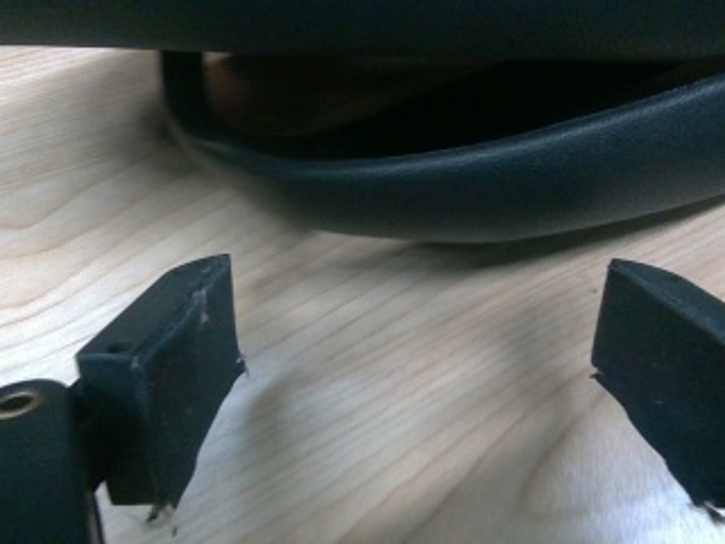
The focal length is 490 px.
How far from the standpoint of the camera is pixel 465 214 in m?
0.085

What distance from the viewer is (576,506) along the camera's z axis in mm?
100

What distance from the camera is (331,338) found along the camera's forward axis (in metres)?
0.120

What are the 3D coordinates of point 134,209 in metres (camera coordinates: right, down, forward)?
(-0.065, -0.018, 0.141)

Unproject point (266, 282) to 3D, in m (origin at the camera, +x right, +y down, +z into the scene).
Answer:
(-0.025, 0.003, 0.129)

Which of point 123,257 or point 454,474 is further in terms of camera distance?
point 123,257

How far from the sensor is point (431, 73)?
14.9cm

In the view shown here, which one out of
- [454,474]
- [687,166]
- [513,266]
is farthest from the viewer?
[513,266]

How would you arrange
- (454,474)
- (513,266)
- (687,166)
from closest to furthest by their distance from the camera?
(687,166) < (454,474) < (513,266)

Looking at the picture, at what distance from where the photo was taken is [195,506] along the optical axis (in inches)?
4.06

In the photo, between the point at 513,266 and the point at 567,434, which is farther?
the point at 513,266

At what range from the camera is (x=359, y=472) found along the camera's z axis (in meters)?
0.105

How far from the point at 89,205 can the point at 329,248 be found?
7.2 cm

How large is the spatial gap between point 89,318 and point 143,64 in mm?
98

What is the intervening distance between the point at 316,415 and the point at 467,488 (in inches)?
1.42

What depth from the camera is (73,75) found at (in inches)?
6.70

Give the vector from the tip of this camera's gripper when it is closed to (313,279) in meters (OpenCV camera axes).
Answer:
(-0.024, -0.006, 0.015)

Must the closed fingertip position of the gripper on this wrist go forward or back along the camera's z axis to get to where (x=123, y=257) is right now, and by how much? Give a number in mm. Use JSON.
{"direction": "forward", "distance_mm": 21}

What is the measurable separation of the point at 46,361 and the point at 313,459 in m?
0.070

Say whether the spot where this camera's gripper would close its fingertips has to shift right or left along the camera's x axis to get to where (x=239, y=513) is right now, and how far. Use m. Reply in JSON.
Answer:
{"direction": "left", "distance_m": 0.037}

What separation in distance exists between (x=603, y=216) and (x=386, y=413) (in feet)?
0.209

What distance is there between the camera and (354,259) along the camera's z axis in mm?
131

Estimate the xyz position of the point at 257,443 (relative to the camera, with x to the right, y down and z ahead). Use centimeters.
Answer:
(-2.3, 3.8, 10.9)

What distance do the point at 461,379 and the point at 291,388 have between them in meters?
0.039

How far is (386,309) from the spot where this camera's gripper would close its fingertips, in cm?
1.2

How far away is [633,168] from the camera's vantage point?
81 millimetres

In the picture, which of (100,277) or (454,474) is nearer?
(454,474)
